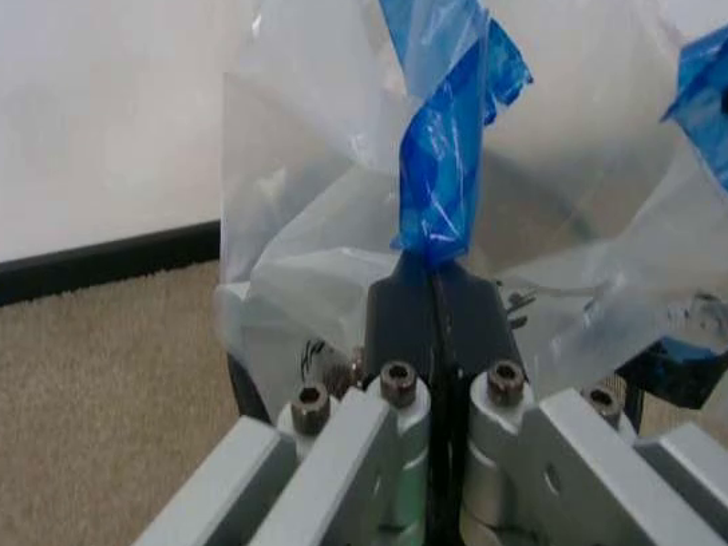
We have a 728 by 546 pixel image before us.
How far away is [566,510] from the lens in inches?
2.84

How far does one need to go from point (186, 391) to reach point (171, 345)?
2.15 inches

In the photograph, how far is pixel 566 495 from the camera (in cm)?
7.2

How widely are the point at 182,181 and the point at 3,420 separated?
0.267 m

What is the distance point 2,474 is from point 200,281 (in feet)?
0.798

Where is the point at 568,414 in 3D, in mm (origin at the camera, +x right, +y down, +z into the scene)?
(36, 19, 74)

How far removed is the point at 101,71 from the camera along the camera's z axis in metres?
0.435

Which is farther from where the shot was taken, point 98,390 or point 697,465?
point 98,390

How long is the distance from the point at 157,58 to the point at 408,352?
43.9 cm

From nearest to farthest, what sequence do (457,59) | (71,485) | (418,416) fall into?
(418,416), (457,59), (71,485)

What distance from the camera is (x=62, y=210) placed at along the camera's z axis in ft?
1.683

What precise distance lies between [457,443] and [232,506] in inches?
2.01

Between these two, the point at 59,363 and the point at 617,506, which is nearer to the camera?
the point at 617,506

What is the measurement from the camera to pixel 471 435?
0.297 ft

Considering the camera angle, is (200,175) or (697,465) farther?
(200,175)

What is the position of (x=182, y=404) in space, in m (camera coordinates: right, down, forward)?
(-0.202, 0.111, 0.496)

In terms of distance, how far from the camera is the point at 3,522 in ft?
1.415

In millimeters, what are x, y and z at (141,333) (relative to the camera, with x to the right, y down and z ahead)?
(-270, 55, 541)

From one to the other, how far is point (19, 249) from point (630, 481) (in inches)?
25.48

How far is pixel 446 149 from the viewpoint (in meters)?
0.125

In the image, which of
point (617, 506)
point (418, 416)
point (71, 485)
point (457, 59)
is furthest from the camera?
point (71, 485)

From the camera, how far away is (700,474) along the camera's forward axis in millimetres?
65

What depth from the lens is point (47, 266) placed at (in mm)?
545
